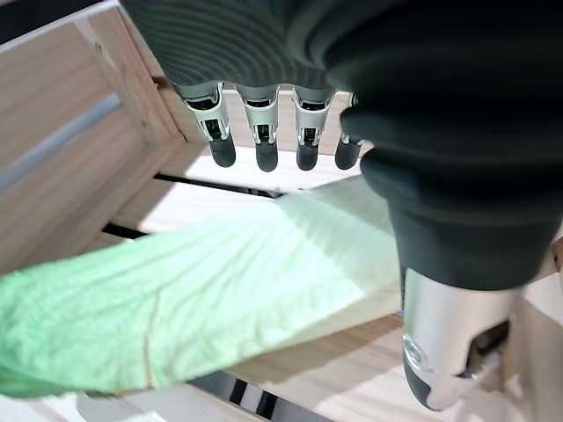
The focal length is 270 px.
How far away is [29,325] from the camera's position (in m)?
0.191

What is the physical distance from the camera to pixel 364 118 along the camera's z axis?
0.060 meters

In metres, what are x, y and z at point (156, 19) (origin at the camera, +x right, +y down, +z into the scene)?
(-0.031, -0.049, 0.065)

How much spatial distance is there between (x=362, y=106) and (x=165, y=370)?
0.182 metres

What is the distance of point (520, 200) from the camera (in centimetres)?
4.8

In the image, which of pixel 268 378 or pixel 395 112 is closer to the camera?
pixel 395 112

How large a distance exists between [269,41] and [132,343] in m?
0.189

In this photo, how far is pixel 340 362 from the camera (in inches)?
6.83

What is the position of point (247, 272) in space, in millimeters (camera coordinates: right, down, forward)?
(-30, 33, 207)

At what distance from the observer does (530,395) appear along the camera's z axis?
136 mm

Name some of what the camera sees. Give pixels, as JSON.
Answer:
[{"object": "pale green cabbage", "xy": [202, 299]}]

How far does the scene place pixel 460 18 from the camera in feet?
0.128

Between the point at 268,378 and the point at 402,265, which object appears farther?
the point at 268,378

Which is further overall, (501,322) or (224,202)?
(224,202)

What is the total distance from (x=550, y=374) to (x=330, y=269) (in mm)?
124

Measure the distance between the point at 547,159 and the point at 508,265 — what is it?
0.82 inches

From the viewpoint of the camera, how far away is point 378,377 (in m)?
0.167

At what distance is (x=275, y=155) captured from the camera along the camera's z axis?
171 mm
